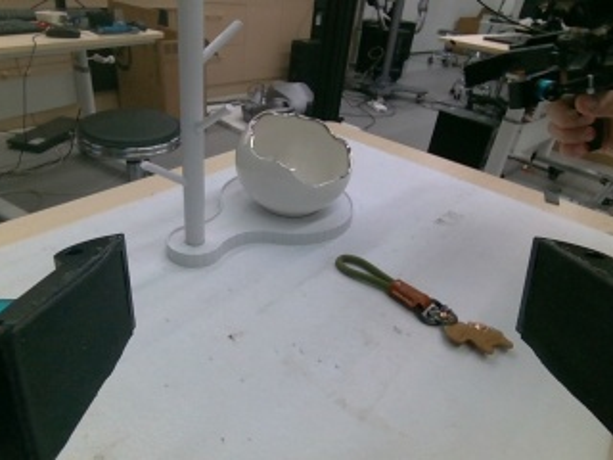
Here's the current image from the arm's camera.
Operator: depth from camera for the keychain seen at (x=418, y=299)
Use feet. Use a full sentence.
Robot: From the lens, the keychain seen at (x=418, y=299) is about 1.3 ft away.
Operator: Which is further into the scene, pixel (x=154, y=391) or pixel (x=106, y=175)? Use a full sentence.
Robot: Depth comparison of pixel (x=154, y=391) and pixel (x=106, y=175): the farther is pixel (x=106, y=175).
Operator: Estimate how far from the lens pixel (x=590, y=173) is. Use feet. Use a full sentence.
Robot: Pixel (x=590, y=173) appears at a camera distance of 8.6 ft.
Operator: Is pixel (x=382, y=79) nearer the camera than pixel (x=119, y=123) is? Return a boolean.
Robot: false
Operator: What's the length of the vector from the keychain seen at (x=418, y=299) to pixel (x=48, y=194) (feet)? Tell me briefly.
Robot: Straight-line distance, the keychain seen at (x=418, y=299) to pixel (x=48, y=194): 5.7 ft.
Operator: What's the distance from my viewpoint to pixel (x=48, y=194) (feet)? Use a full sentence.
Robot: The camera depth at pixel (x=48, y=194) is 5.5 ft.
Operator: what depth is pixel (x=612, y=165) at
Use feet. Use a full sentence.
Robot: From where the picture was taken, pixel (x=612, y=165) is about 8.9 ft away.
